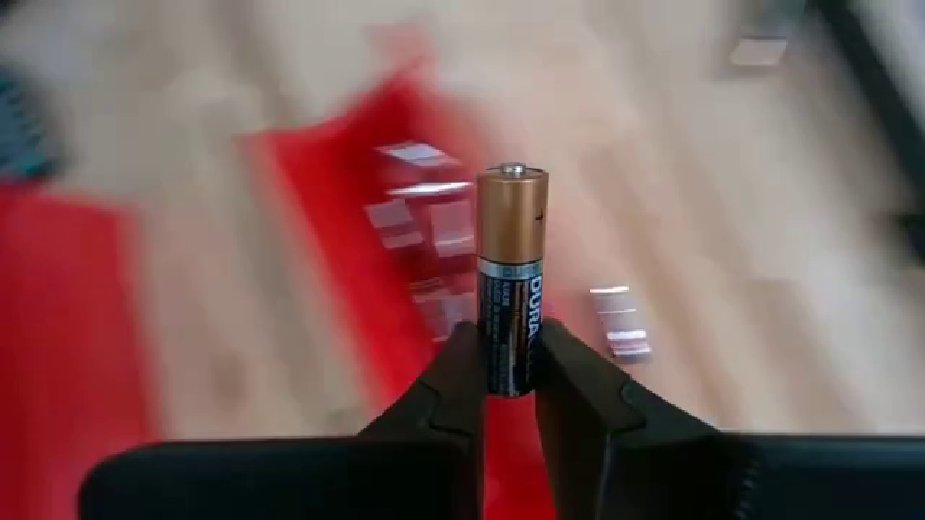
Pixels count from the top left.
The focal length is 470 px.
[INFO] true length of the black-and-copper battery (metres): 0.046
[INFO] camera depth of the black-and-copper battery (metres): 0.085
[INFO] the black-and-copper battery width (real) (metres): 0.012
